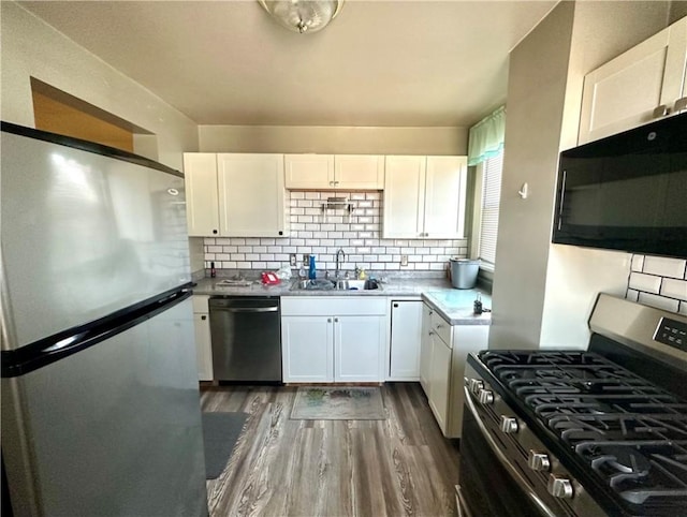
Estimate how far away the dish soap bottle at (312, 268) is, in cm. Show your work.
Edges: (312, 254), (312, 280)
Physical size ≈ 26.6 cm
Size in the image = 280 − 254 = 26 px
Focal length ≈ 290 px
Depth = focal length × physical size ÷ size in the image = 290 × 26.6 ÷ 26 = 296.7 cm
